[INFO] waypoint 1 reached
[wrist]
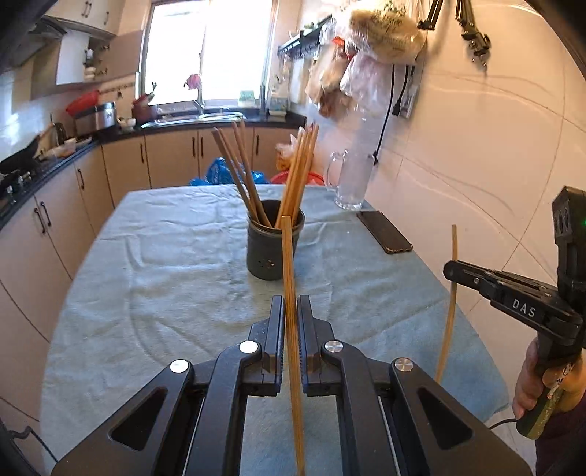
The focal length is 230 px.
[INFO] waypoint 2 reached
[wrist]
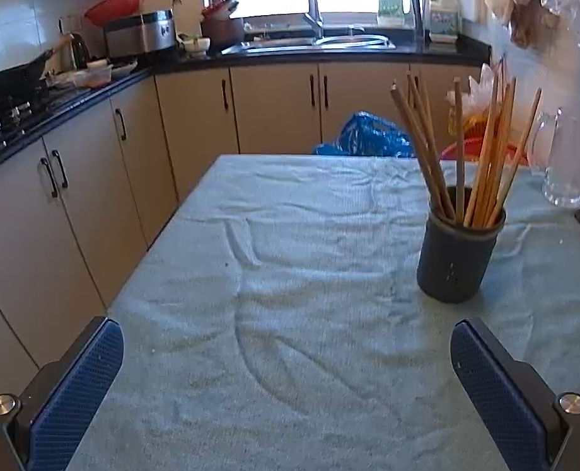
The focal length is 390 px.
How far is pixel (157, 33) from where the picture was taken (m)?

1.469 meters

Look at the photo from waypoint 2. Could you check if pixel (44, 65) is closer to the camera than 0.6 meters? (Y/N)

N

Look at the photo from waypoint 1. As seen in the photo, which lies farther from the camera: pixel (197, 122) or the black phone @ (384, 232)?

pixel (197, 122)

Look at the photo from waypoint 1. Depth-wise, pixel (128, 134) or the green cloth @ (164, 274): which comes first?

the green cloth @ (164, 274)

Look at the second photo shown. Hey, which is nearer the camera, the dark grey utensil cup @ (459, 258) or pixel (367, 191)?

the dark grey utensil cup @ (459, 258)

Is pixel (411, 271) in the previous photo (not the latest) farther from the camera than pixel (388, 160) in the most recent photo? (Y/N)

N

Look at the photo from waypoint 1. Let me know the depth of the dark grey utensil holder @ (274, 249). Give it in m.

0.310 meters

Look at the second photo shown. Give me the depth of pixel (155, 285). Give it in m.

0.430 meters

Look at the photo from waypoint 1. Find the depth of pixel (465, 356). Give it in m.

0.249 meters

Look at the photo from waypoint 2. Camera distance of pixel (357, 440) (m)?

0.270 meters

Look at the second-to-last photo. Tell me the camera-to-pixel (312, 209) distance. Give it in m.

0.547 meters

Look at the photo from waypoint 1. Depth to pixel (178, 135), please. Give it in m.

1.183 meters

